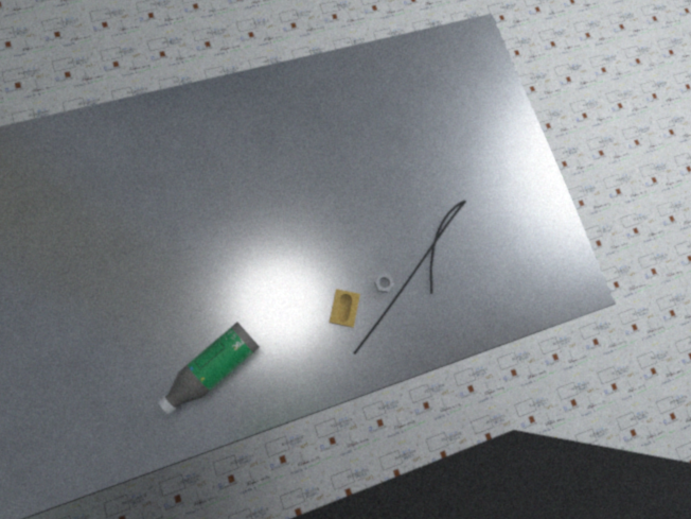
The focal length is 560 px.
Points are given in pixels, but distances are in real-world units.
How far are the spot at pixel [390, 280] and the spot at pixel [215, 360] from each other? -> 34.6 centimeters
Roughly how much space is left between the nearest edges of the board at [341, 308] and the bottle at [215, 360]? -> 13.2 centimeters
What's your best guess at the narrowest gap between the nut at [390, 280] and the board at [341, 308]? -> 3.4 centimeters
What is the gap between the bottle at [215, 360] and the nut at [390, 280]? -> 24.1 centimeters
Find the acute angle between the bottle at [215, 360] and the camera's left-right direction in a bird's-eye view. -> 42 deg
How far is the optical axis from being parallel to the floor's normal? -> 14 deg
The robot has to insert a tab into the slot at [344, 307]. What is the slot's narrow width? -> 2.4 centimeters
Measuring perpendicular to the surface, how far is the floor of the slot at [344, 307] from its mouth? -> 0.9 centimeters
